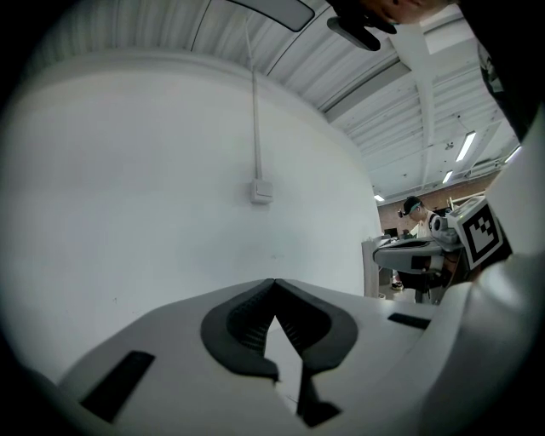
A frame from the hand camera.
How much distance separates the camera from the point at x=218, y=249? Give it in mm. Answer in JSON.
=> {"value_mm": 395}
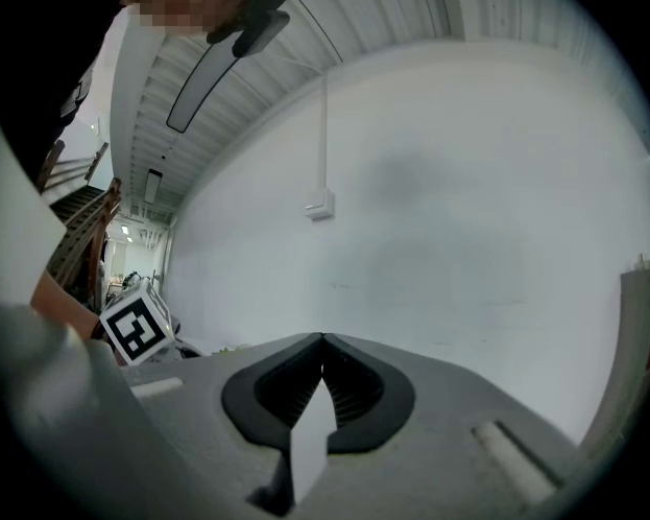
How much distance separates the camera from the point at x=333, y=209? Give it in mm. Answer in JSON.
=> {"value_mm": 485}
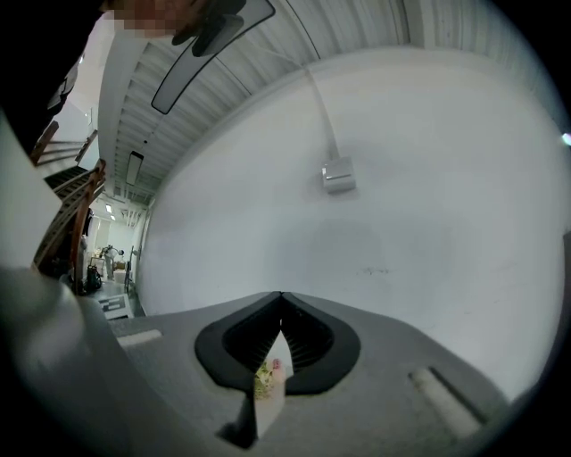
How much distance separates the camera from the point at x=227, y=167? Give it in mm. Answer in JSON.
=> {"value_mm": 716}
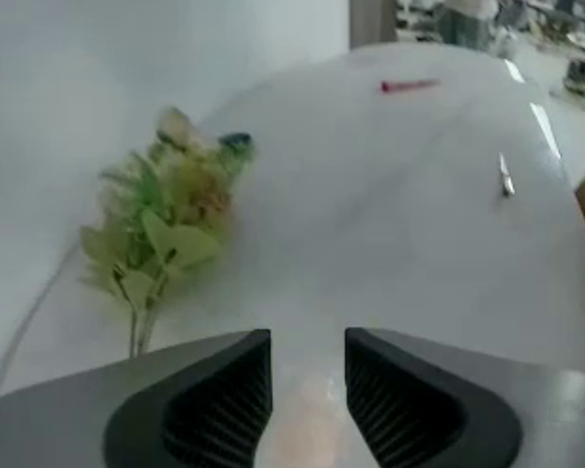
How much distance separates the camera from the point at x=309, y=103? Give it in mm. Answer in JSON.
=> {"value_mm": 423}
